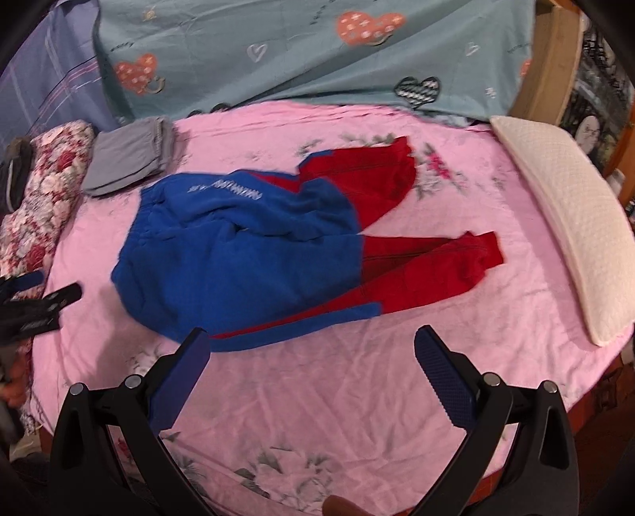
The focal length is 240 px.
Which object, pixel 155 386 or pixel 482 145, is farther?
pixel 482 145

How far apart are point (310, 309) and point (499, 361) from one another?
27.3cm

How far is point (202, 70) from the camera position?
0.43 metres

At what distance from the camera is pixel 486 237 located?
1.000 ft

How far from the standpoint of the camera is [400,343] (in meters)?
0.27

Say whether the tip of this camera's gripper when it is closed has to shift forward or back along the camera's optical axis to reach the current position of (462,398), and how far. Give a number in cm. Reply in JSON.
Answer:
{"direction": "back", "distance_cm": 6.8}

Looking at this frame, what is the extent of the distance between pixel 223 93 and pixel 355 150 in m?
0.41

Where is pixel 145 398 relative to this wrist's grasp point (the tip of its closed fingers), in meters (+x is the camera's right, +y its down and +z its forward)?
(-0.056, 0.009, -0.072)

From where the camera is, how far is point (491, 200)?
0.44 meters

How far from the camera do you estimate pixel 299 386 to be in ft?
0.80

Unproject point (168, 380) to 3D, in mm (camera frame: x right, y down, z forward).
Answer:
(-50, 42, 67)

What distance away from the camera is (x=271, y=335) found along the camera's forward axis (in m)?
0.25

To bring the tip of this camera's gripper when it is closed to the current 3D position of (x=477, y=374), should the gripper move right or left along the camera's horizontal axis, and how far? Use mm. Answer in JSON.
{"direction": "right", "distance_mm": 56}

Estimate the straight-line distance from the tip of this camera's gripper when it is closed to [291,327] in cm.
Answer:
13.0

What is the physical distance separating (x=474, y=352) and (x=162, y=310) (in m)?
0.42

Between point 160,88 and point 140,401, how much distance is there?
73.1 cm

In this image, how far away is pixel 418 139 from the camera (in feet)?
1.61

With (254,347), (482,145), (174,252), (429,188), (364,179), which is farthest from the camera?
(482,145)

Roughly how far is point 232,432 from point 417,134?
0.67m

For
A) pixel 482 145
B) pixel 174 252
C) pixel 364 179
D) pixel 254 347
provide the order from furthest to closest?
pixel 482 145 → pixel 364 179 → pixel 174 252 → pixel 254 347

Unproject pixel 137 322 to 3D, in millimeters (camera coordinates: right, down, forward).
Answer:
(-258, 92, 284)

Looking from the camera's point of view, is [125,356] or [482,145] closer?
[125,356]

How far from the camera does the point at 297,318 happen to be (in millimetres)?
261

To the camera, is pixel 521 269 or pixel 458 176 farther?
pixel 458 176

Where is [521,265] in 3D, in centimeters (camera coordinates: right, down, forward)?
(39.5, 1.2, 34.2)

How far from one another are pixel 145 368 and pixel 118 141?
1.614 ft

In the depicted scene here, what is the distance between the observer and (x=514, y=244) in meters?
0.37
